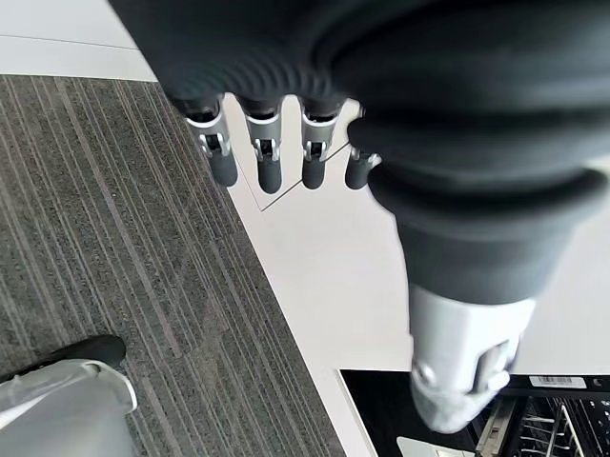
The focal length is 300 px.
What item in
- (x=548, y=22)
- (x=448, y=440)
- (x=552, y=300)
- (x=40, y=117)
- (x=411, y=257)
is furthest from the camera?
(x=40, y=117)

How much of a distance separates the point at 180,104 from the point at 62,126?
68.1 cm

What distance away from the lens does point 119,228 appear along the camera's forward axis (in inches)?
23.09

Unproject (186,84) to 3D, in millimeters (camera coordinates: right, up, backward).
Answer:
(-29, 37, -68)

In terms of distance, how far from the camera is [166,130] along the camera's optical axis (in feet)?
2.31

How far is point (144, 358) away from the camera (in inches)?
21.58

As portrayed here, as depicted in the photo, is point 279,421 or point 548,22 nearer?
point 548,22

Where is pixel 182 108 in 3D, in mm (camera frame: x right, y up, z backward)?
(-45, 48, -104)

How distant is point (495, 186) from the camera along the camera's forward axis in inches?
1.81

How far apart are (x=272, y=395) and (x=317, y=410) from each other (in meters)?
0.14

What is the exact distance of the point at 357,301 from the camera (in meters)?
0.56

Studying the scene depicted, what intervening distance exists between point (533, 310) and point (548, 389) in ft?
0.36

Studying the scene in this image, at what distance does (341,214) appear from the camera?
0.53m

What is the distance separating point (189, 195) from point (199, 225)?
0.246 ft

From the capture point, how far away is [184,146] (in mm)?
720

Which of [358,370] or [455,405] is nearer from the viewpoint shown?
[455,405]

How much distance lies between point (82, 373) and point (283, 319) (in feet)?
1.70

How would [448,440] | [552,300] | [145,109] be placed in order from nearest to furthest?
[552,300] → [448,440] → [145,109]

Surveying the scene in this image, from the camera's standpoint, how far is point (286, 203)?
62.8 centimetres

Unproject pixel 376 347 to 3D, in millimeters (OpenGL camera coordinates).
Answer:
(123, -198, -566)

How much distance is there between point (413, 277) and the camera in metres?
0.06

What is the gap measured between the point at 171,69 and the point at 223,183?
0.10m

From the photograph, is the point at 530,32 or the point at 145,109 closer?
the point at 530,32
